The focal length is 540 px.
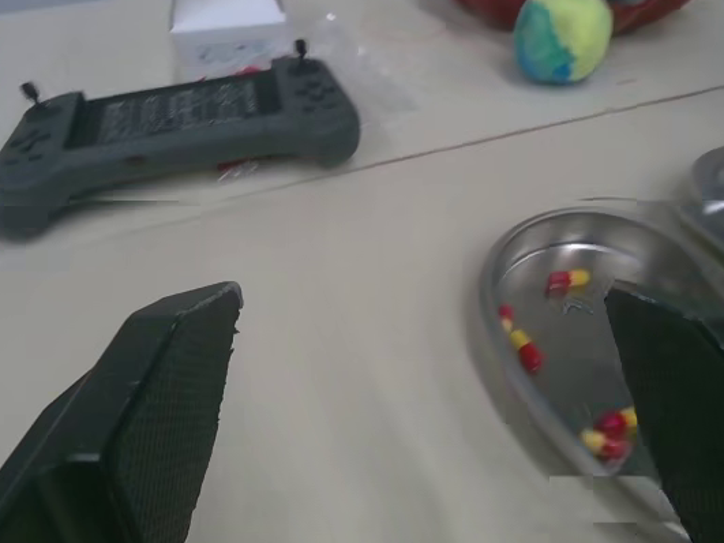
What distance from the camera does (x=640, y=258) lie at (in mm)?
264

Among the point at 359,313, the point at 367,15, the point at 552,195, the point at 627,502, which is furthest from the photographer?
the point at 367,15

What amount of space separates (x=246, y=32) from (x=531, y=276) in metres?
0.262

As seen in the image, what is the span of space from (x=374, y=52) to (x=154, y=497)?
44.5 cm

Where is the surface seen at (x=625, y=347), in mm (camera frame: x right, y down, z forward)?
(46, 13, 93)

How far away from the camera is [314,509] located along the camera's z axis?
0.191 m

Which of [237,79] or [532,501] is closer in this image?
[532,501]

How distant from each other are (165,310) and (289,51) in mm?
343

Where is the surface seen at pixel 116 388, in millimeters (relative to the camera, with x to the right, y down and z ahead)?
(-29, 14, 64)

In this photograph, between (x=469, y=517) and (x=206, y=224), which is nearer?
(x=469, y=517)

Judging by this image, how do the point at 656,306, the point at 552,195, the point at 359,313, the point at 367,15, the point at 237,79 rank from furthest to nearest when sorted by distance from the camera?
the point at 367,15
the point at 237,79
the point at 552,195
the point at 359,313
the point at 656,306

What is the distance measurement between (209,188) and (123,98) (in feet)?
0.305

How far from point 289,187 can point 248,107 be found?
2.21 inches

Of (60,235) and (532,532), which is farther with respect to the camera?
(60,235)

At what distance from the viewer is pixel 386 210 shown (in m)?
0.307

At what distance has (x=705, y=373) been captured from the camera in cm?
7.1

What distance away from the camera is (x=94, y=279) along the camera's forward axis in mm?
284

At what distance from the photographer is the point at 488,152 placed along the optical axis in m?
0.341

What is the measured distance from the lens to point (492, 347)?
0.226 metres

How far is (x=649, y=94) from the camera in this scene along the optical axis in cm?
38.0

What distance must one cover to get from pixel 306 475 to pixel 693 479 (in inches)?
5.93

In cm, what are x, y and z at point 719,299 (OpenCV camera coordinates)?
(16.4, 1.3, 24.0)

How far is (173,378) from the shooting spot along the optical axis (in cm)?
7.1
